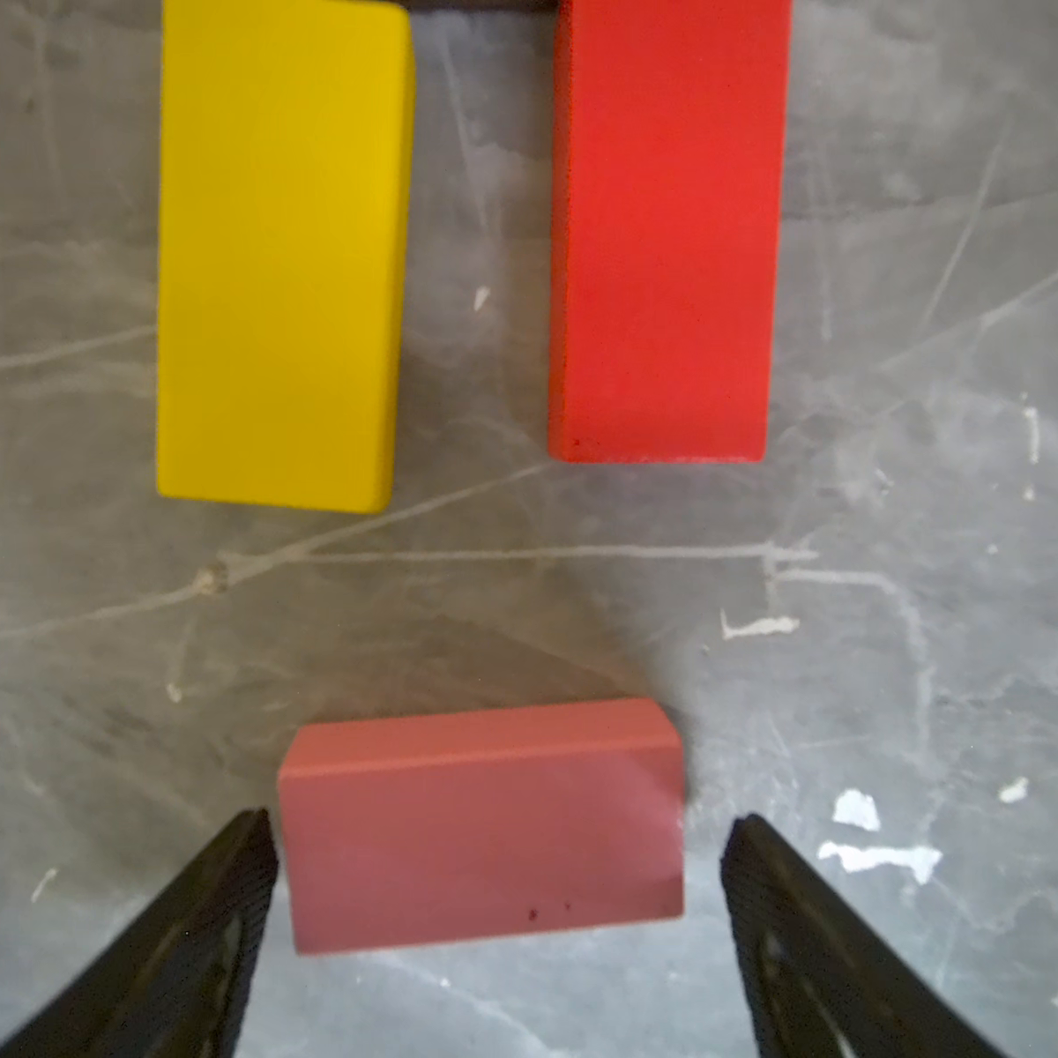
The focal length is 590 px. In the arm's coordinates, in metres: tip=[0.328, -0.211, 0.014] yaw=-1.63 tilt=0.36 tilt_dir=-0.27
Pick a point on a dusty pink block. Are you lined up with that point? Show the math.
Dusty pink block: at (480, 824)
Going straight down, the gripper lands at: (489, 846)
Error right in the image ~ -0.001 m
Error up in the image ~ 0.008 m
Image right, in the arm's axes = (cos(yaw), sin(yaw)) = (cos(-1.63), sin(-1.63)) = (-0.059, -0.998)
Image up, in the arm's axes = (-sin(yaw), cos(yaw)) = (0.998, -0.059)
Move = error right * image right + error up * image up = -0.001 * (-0.059, -0.998) + 0.008 * (0.998, -0.059) = (0.008, 0.001) m
New position = tip + move = (0.328, -0.211) + (0.008, 0.001) = (0.336, -0.210) m
Length of the move = sqrt(0.008**2 + 0.001**2) = 0.008 m
Lined up (within 0.02 m)? 0.008 < 0.02, so yes
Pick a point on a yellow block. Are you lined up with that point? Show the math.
Yellow block: at (280, 255)
Going straight down, the gripper lands at: (489, 846)
Error right in the image ~ -0.027 m
Error up in the image ~ 0.084 m
Image right, in the arm's axes = (cos(yaw), sin(yaw)) = (cos(-1.63), sin(-1.63)) = (-0.059, -0.998)
Image up, in the arm's axes = (-sin(yaw), cos(yaw)) = (0.998, -0.059)
Move = error right * image right + error up * image up = -0.027 * (-0.059, -0.998) + 0.084 * (0.998, -0.059) = (0.085, 0.022) m
New position = tip + move = (0.328, -0.211) + (0.085, 0.022) = (0.413, -0.189) m
Length of the move = sqrt(0.085**2 + 0.022**2) = 0.088 m
Lined up (within 0.02 m)? 0.088 >= 0.02, so no
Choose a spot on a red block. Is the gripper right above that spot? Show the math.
Red block: at (666, 231)
Going straight down, the gripper lands at: (489, 846)
Error right in the image ~ 0.024 m
Error up in the image ~ 0.088 m
Image right, in the arm's axes = (cos(yaw), sin(yaw)) = (cos(-1.63), sin(-1.63)) = (-0.059, -0.998)
Image up, in the arm's axes = (-sin(yaw), cos(yaw)) = (0.998, -0.059)
Move = error right * image right + error up * image up = 0.024 * (-0.059, -0.998) + 0.088 * (0.998, -0.059) = (0.086, -0.029) m
New position = tip + move = (0.328, -0.211) + (0.086, -0.029) = (0.414, -0.240) m
Length of the move = sqrt(0.086**2 + (-0.029)**2) = 0.091 m
Lined up (within 0.02 m)? 0.091 >= 0.02, so no
